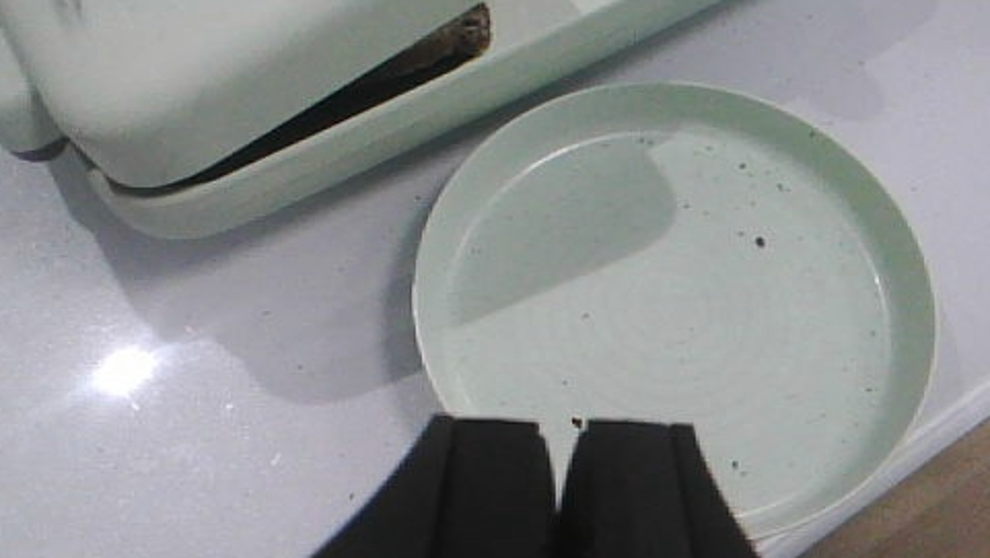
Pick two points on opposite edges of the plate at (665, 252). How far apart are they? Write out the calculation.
Actual span ≈ 18.4 cm
Edges: (433, 209), (928, 377)
Span in the image = √((928 - 433)² + (377 - 209)²) = 523 px
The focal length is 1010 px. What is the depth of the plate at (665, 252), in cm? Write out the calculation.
Depth = focal length × actual span / span in the image = 1010 × 18.4 / 523 = 35.5 cm
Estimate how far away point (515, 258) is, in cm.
37.9
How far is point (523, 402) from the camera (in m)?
0.35
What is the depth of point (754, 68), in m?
0.43
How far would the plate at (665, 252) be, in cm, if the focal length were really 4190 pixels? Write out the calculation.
Depth = focal length × actual span / span in the image = 4190 × 18.4 / 523 = 147.4 cm
